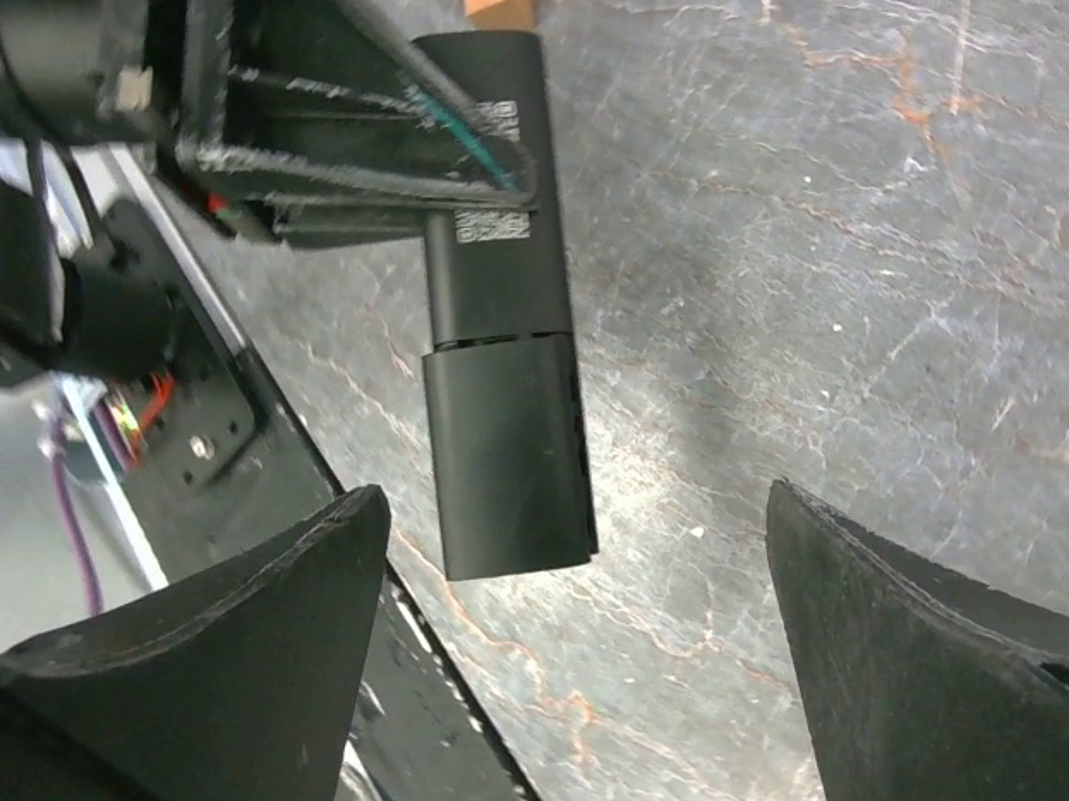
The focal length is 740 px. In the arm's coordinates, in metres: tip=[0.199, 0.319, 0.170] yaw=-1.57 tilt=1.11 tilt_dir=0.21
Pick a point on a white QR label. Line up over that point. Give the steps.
White QR label: pixel (481, 223)
Spot straight below the gripper: (738, 524)
Gap right in the picture: about -0.039 m
Gap up in the picture: about 0.078 m
Picture right, in the arm's axes = (cos(yaw), sin(yaw)) = (cos(-1.57), sin(-1.57)) = (0.001, -1.000)
Picture up, in the arm's axes = (-sin(yaw), cos(yaw)) = (1.000, 0.001)
Move = gap right * picture right + gap up * picture up = -0.039 * (0.001, -1.000) + 0.078 * (1.000, 0.001) = (0.078, 0.039) m
Target = tip + move = (0.199, 0.319) + (0.078, 0.039) = (0.277, 0.358) m
Distance to move = sqrt(0.078^2 + 0.039^2) = 0.087 m
Already lined up (within 0.02 m)? 0.087 >= 0.02, so no
